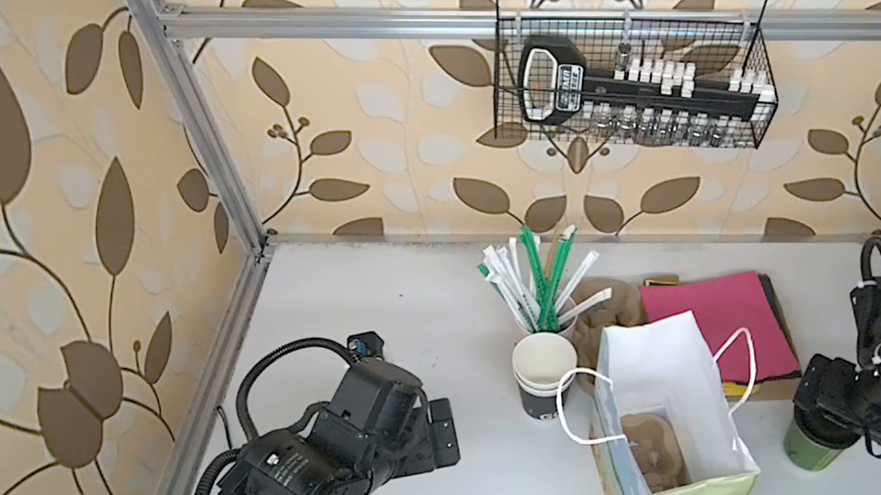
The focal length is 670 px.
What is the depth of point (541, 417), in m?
0.978
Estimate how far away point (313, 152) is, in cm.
112.0
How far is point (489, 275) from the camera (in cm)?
92.6
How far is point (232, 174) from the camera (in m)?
1.145
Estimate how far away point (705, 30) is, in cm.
91.8
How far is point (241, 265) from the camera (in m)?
1.260
